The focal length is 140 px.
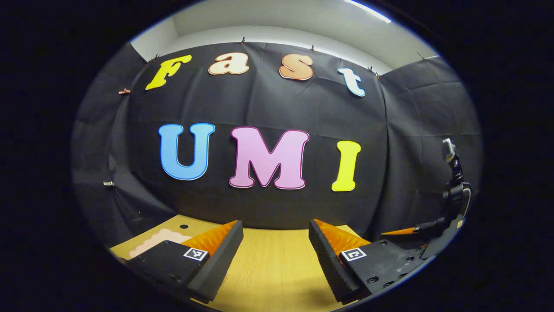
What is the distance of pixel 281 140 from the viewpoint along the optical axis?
0.664 m

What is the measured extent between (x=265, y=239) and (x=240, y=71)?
1.078 meters

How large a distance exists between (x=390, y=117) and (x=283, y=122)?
0.867 meters

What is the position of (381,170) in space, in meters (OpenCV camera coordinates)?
(0.704, 0.090, 0.776)

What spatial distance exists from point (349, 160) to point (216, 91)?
0.862 m

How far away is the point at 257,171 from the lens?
652mm

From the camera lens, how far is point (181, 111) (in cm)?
59.3

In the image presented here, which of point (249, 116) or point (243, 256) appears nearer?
point (243, 256)

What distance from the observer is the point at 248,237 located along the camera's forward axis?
2.052 ft

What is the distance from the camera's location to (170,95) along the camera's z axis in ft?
1.870

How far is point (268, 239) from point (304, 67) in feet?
3.895

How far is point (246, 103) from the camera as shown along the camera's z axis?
65.2 cm

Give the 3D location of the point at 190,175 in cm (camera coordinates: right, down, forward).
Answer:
(-45.8, 9.7, 61.1)

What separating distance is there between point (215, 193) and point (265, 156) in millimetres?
332

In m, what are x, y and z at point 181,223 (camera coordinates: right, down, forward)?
(-0.590, 0.443, 0.600)

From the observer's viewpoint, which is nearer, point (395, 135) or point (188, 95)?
point (188, 95)

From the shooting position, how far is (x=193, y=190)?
2.050 ft

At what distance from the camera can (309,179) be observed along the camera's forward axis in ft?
2.265

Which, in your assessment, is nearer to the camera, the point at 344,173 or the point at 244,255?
the point at 244,255

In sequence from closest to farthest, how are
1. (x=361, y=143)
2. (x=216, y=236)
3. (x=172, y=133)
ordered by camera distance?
1. (x=216, y=236)
2. (x=172, y=133)
3. (x=361, y=143)

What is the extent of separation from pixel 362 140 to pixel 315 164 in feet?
1.213

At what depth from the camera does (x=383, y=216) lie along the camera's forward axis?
70.7 cm

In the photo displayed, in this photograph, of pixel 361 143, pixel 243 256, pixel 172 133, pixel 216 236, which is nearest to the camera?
pixel 216 236
